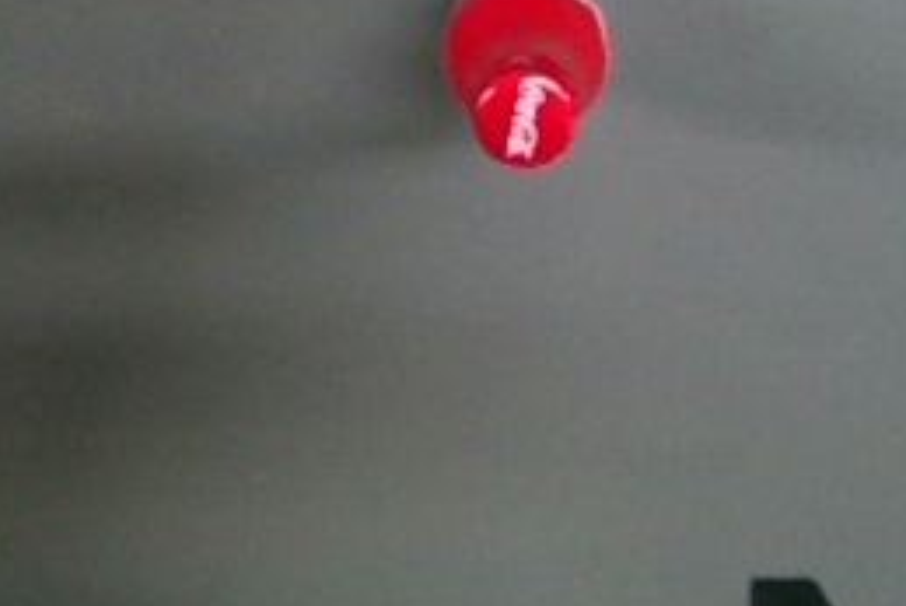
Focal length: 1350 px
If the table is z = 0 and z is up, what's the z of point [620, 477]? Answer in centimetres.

0

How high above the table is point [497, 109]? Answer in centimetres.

18

